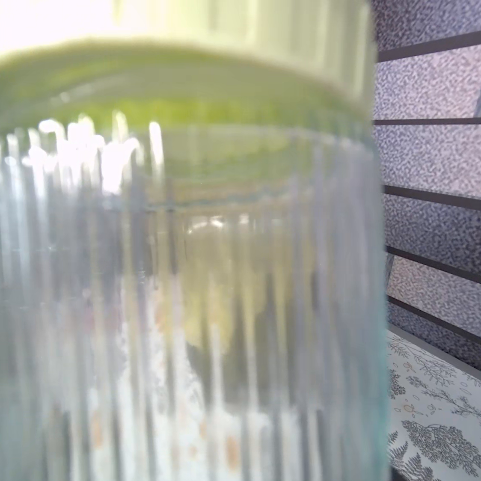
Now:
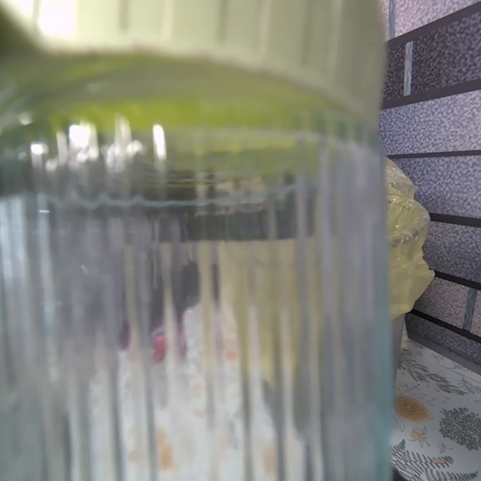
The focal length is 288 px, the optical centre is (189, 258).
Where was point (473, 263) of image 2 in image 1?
[393, 230]
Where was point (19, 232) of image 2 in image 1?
moved
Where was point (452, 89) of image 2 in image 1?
[388, 54]
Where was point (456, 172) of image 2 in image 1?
[385, 141]
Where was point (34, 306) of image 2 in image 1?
moved
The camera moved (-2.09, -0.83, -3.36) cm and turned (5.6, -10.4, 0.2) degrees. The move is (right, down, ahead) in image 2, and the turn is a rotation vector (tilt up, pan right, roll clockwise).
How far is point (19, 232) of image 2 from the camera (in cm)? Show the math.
Same point in image 1: it moved, so can't triangulate
Depth ≈ 4.3 cm
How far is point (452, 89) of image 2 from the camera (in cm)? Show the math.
Same point in image 1: (388, 54)
Lens distortion: small, but non-square pixels can throw off triangulation
Depth ≈ 41.4 cm
